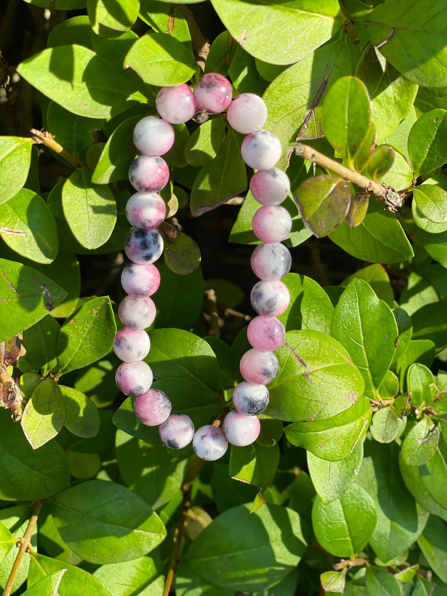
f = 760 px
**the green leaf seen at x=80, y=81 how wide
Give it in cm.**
roughly 1.2 cm

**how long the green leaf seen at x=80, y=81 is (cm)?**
roughly 2.4 cm

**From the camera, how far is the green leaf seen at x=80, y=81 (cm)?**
roughly 14.9 cm

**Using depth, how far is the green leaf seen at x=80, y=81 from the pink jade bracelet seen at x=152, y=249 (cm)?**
roughly 3.6 cm

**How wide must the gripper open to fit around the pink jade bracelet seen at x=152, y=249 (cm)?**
roughly 3.3 cm

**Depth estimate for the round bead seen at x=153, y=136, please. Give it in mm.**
roughly 149 mm

